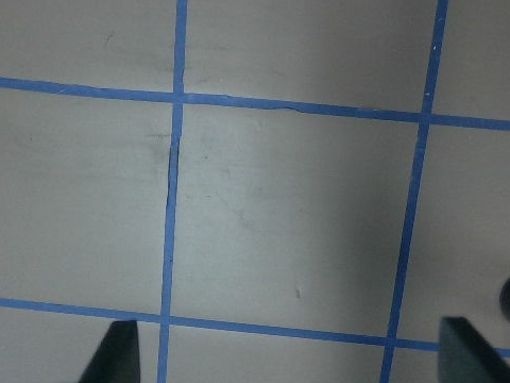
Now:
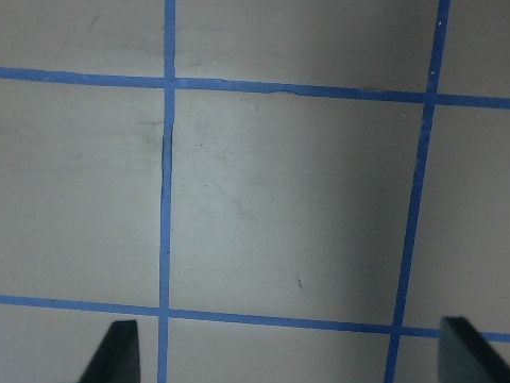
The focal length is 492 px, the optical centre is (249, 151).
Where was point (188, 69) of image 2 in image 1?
[196, 85]
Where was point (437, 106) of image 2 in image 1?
[431, 126]
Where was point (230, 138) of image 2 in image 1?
[233, 152]
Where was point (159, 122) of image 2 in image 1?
[167, 135]
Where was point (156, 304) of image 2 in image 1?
[158, 311]
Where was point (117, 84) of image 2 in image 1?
[128, 98]
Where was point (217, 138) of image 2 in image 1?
[221, 152]
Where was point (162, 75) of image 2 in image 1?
[171, 90]
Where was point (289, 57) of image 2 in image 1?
[292, 77]
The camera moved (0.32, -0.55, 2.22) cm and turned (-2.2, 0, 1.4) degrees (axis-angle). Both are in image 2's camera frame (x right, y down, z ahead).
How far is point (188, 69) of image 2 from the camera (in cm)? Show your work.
Match in image 1: (196, 85)
Lens distortion: small
Without the rotation = (196, 85) rotated by (2.2, 0, -1.4) degrees = (194, 67)
Disparity in x = 194 - 188 = 6 px, too small to triangulate
Depth by eye ~ 45.3 cm
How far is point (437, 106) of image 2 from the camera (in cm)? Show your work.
Match in image 1: (431, 126)
Lens distortion: small
Without the rotation = (431, 126) rotated by (2.2, 0, -1.4) degrees = (431, 103)
Disparity in x = 431 - 437 = -6 px, too small to triangulate
Depth by eye ~ 45.1 cm
